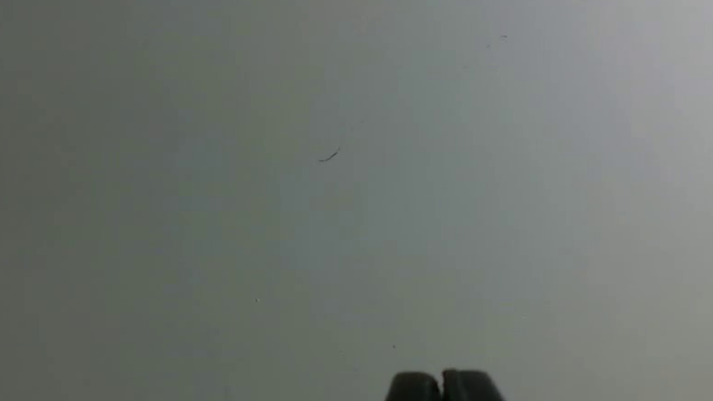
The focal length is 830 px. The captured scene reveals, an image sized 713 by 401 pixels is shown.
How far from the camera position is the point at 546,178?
0.754m

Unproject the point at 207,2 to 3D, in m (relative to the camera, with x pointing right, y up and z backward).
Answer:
(-0.131, 0.175, -0.749)

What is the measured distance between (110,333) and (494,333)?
0.350 m

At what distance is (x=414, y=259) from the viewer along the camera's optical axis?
77.1 cm

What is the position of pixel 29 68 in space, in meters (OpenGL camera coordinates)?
(-0.283, 0.115, -0.749)

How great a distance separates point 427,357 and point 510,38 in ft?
1.001

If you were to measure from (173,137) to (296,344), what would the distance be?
0.219 meters

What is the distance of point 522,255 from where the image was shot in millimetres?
762

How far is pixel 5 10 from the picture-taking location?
740 mm

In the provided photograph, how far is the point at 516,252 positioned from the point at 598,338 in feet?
0.366

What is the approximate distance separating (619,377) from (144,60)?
521 mm

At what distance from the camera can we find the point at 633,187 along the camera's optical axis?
2.453 feet

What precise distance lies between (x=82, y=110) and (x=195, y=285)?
183 millimetres

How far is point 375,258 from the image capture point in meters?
0.771

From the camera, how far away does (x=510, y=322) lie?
76.8 cm

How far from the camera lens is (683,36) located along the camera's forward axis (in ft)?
2.429

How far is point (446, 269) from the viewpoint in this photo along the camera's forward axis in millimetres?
769

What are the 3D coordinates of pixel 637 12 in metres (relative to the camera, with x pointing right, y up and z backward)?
(0.255, 0.171, -0.742)
